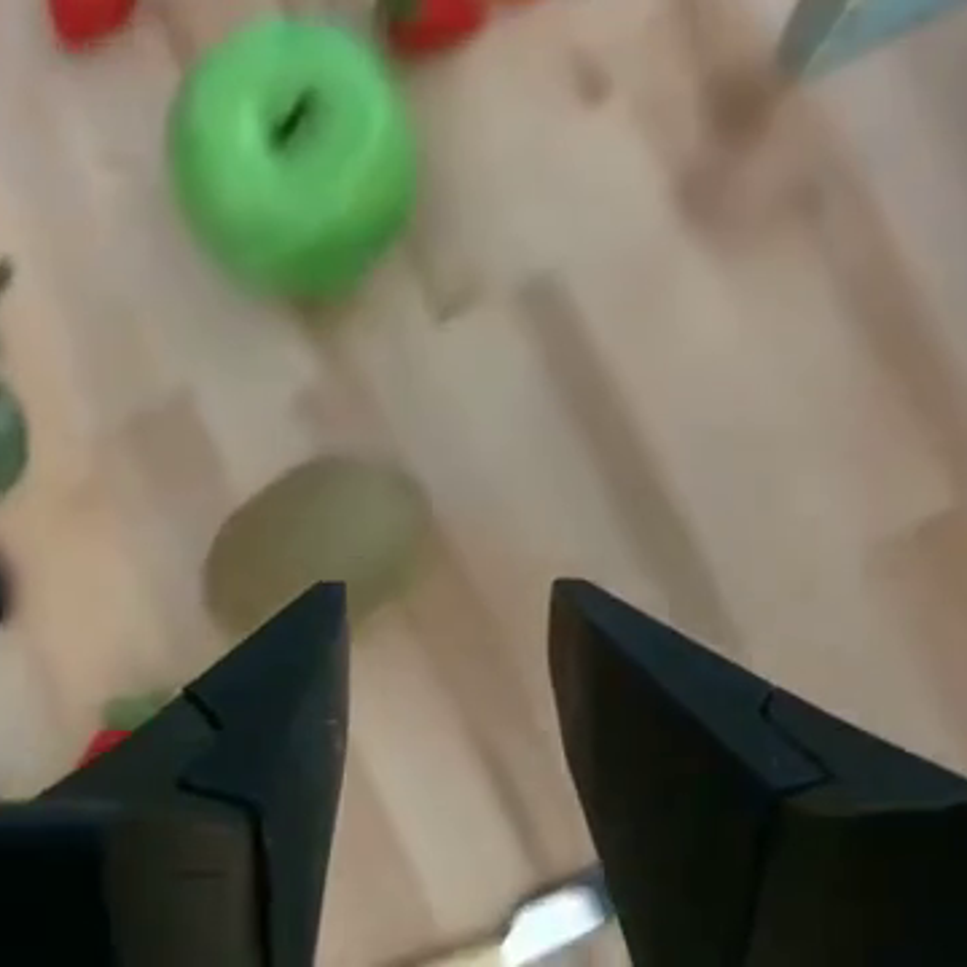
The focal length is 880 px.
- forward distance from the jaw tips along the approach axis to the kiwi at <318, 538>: 13.7 centimetres
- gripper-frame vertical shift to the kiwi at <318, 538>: 5.0 centimetres down
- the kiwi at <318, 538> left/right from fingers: 3.0 centimetres to the left
